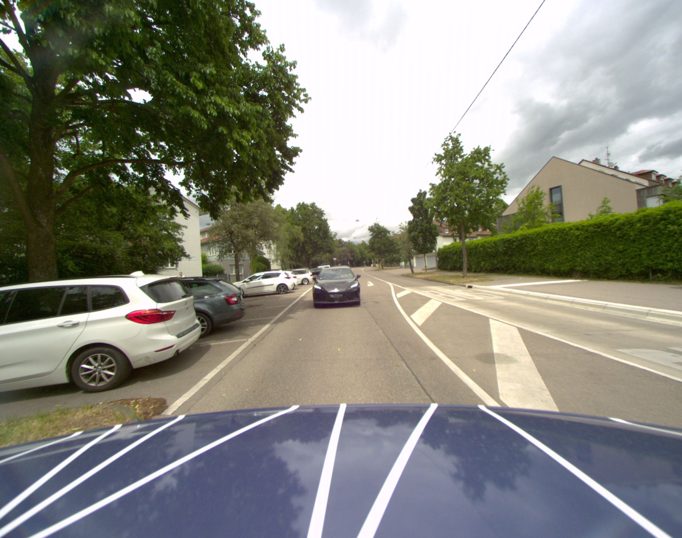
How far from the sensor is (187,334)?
15.7ft

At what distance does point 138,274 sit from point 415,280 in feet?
65.6

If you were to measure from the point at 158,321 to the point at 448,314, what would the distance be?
23.8 ft

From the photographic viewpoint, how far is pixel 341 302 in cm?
1144

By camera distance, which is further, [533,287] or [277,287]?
[277,287]

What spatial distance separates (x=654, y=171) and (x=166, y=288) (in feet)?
153

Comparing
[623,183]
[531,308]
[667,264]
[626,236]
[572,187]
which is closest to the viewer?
[531,308]

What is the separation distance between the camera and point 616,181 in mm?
25520

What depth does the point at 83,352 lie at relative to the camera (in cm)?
360

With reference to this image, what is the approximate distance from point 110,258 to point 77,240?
1713 mm

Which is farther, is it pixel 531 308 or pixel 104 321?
pixel 531 308

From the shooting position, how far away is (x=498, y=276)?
782 inches

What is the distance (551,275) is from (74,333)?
20087 millimetres

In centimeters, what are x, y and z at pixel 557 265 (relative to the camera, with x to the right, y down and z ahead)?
(1210, -22, 1483)

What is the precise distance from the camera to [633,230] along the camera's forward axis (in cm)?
1081

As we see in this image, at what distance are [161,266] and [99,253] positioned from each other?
6136mm

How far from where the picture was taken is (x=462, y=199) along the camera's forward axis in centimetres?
1701

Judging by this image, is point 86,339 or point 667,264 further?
point 667,264

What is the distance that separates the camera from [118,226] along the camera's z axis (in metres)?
18.1

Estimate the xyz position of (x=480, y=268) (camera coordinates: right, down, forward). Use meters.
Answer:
(12.25, -0.09, 23.37)

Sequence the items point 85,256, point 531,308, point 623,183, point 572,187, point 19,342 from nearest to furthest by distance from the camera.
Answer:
point 19,342
point 531,308
point 85,256
point 623,183
point 572,187

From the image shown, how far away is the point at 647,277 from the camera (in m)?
10.8

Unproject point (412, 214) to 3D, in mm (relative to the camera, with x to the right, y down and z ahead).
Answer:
(7076, -5332, 26264)
